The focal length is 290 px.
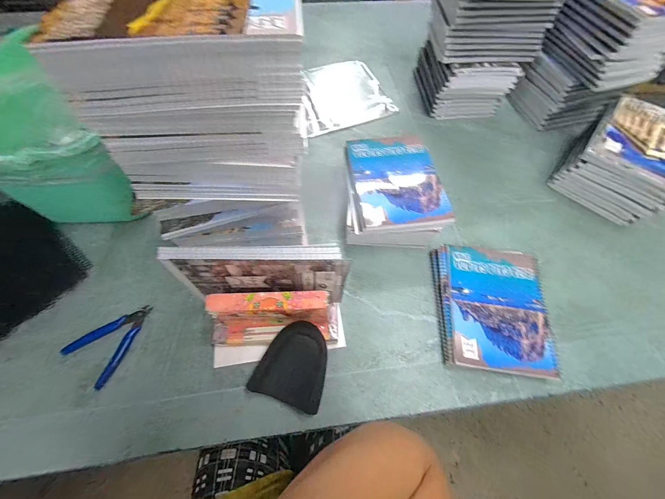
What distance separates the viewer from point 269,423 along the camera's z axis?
406 millimetres

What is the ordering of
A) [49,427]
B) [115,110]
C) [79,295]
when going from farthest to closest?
1. [79,295]
2. [49,427]
3. [115,110]

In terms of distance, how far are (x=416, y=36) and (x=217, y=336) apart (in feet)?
3.416

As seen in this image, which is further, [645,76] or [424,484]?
[645,76]

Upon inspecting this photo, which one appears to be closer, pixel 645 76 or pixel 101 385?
pixel 101 385

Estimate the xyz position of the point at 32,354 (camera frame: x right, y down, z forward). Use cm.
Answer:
(-46.9, 16.4, 45.8)

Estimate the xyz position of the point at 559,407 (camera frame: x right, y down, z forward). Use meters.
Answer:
(0.950, 0.659, 1.223)

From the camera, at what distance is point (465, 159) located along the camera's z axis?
0.687 meters

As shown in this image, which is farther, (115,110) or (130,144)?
(130,144)

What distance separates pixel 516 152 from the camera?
0.687m

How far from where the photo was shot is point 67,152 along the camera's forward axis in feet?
1.302

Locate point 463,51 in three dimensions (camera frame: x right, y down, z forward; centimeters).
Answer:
(27.7, -42.1, 62.1)

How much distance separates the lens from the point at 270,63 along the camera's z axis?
238 mm

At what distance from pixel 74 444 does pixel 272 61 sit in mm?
540

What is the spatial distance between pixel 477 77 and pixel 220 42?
623 millimetres

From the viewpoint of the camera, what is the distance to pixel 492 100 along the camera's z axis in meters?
0.699

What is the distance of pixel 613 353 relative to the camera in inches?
17.93

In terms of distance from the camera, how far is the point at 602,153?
0.505m

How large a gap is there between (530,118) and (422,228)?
1.638 ft

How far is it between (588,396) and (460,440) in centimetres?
57.6

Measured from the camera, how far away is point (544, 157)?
667 millimetres

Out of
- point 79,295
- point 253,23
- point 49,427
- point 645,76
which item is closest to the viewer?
point 253,23

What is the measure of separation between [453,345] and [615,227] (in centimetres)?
43.8
